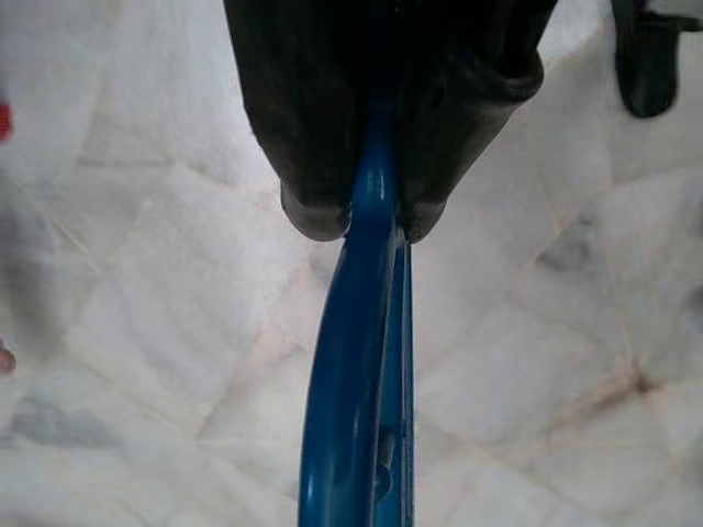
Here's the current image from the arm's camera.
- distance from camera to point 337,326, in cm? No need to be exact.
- The camera is separated from point 337,326 by 6 cm.
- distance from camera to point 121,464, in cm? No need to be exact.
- The camera is separated from point 121,464 by 78 cm.
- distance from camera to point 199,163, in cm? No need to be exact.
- The camera is separated from point 199,163 by 63 cm.
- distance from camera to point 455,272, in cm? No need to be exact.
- The camera is separated from point 455,272 by 64 cm.
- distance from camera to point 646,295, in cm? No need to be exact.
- The camera is separated from point 646,295 by 63 cm.
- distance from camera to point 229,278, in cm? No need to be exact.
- The camera is separated from point 229,278 by 67 cm.
